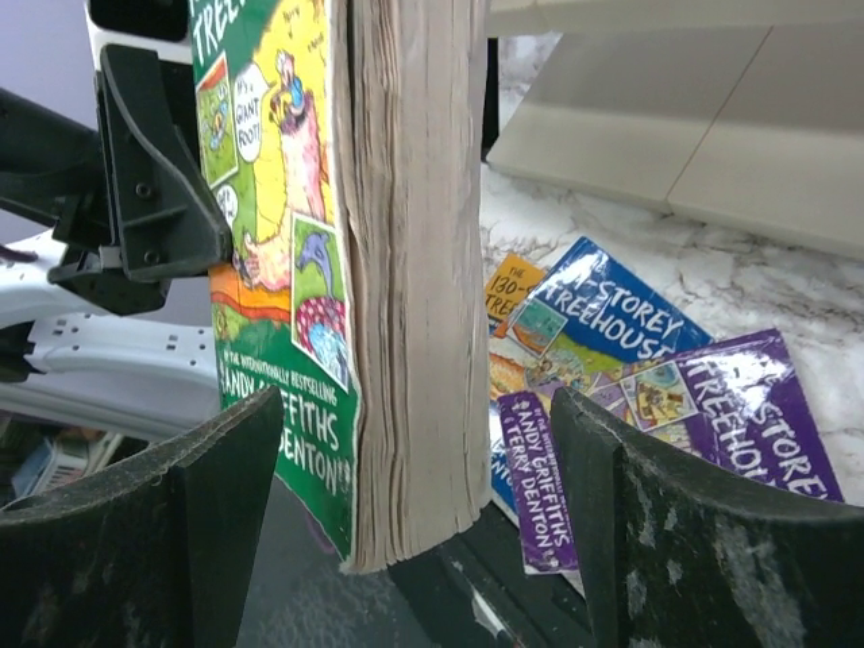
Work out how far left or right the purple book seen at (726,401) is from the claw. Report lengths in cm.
19.3 to the right
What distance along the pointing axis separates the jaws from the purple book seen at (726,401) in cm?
9.9
